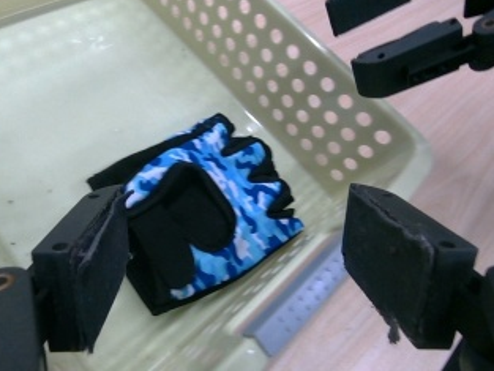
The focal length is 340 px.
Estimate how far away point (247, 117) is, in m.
0.270
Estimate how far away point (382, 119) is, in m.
0.193
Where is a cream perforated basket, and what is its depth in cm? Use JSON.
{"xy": [33, 82], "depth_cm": 24.3}
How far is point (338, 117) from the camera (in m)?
0.214
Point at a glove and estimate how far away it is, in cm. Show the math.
Location: (210, 217)
Opposite edges: (165, 142), (231, 281)
Apparent span = sqrt((231 - 165)**2 + (281 - 142)**2) = 154 px
Physical span ~ 9.9 cm
Distance = focal length * physical span / apparent span = 340 * 9.9 / 154 = 21.9 cm
